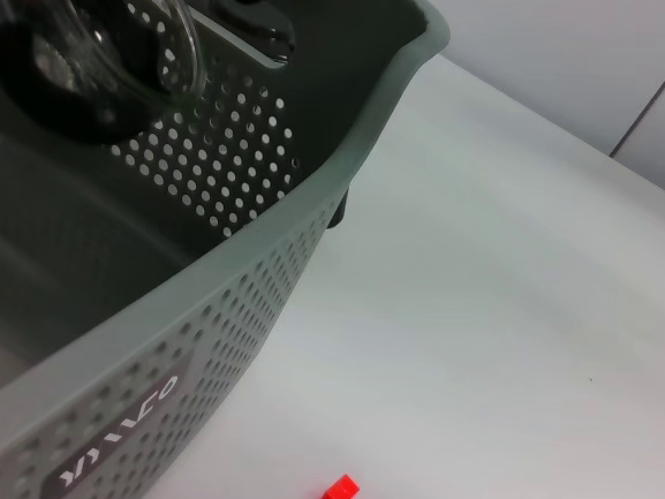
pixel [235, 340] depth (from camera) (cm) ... 26
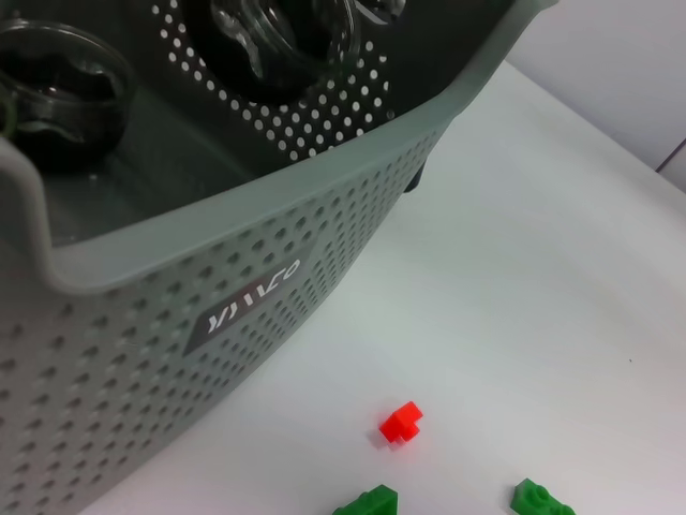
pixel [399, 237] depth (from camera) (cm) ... 45
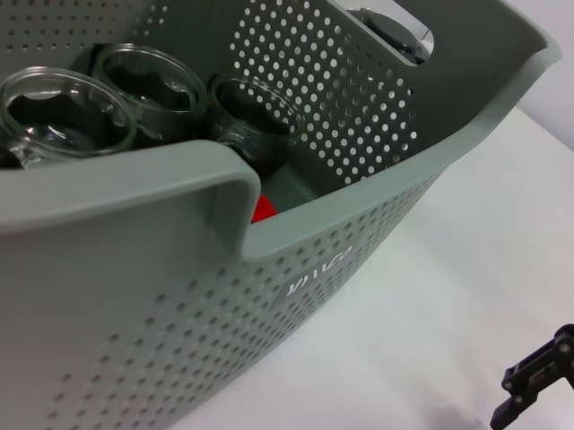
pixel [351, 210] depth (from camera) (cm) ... 17
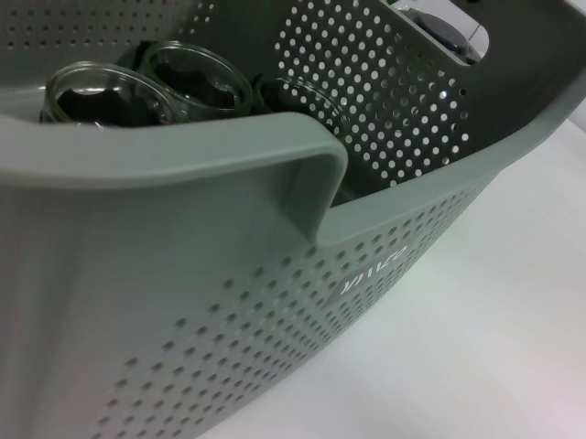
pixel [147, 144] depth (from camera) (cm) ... 7
